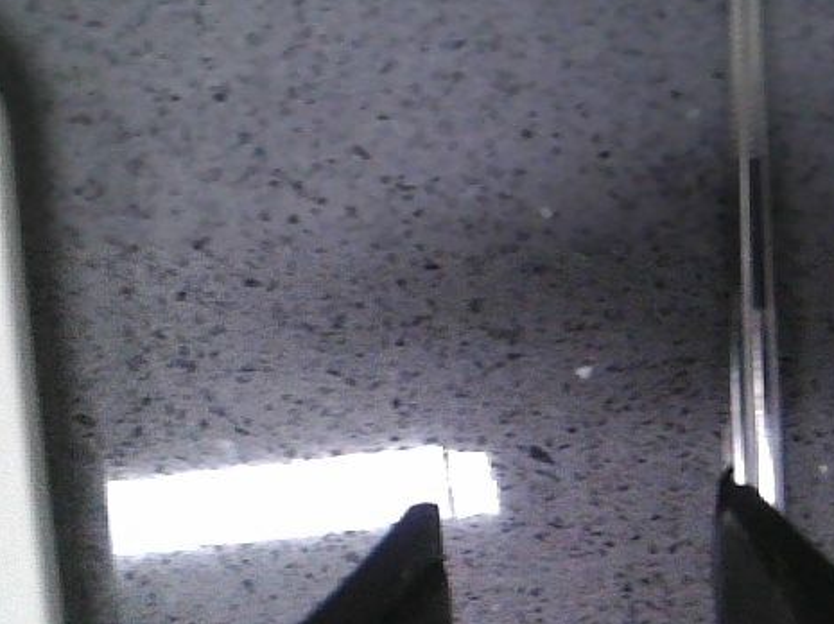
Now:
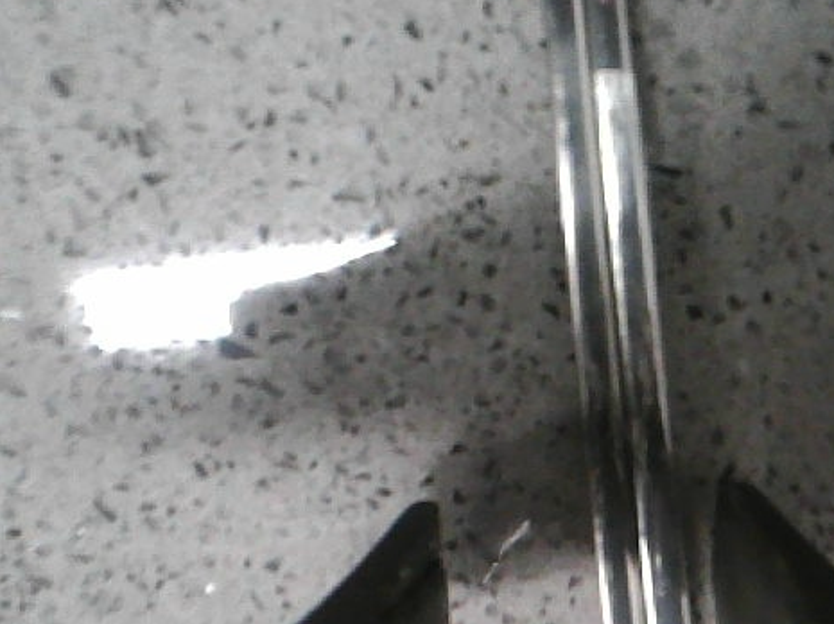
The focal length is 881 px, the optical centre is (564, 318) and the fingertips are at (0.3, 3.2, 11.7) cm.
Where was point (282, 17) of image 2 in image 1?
[594, 277]
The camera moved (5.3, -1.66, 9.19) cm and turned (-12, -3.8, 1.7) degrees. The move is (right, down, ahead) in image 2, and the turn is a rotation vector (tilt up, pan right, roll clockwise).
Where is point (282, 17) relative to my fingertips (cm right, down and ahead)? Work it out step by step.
Match in image 1: (594, 277)
Lens distortion: small
Without the rotation = (594, 277) rotated by (12, 3.8, -1.7) degrees = (651, 85)
Shift in x = 651 - 282 = 369 px
Pixels from centre = 651 - 564 = 87 px
Depth = (focal length × move right - pixels from centre × move ahead) / shift = (881 × 5.3 - 87 × 9.19) / 369 = (4669.3 - 799.53) / 369 = 3869.77 / 369 = 10.5 cm
Right of the camera = (x - centre x) × depth / focal length = (282 - 564) × 10.5 / 881 = -3.4 cm
Down from the camera = (y - centre y) × depth / focal length = (17 - 318) × 10.5 / 881 = -3.6 cm
From the fingertips = (right, down, depth) - fingertips = (-3.4, -3.6, 10.5) - (0.3, 3.2, 11.7) = (-3.7, -6.8, -1.2) cm
Between the fingers? no
